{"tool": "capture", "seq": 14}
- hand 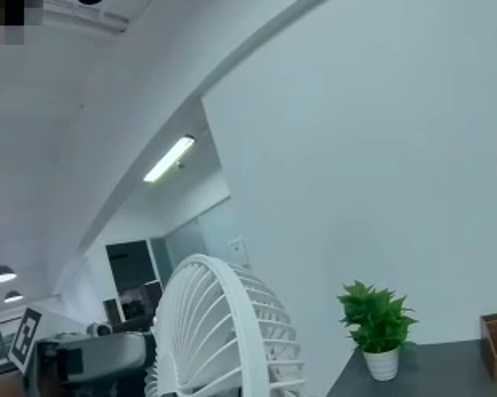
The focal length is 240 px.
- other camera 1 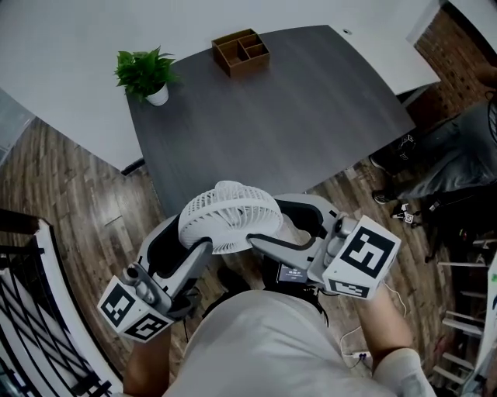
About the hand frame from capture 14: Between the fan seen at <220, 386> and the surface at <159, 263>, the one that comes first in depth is the fan seen at <220, 386>.
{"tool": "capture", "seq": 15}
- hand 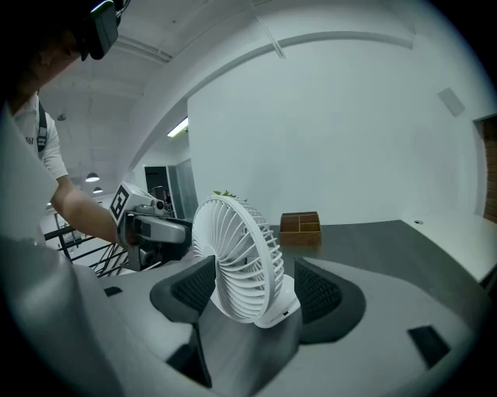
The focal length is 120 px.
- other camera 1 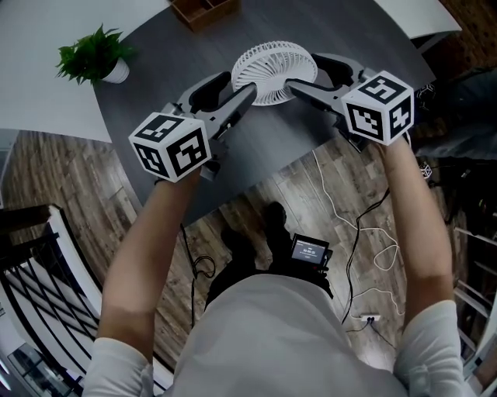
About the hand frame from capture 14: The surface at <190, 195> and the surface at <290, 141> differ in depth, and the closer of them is the surface at <290, 141>.
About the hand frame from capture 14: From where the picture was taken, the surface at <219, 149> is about 1.3 meters away.
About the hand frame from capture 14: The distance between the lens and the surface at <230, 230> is 3.6 meters.
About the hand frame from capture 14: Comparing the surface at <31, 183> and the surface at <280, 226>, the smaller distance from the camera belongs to the surface at <280, 226>.
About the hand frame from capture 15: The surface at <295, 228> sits 0.6 meters from the camera.
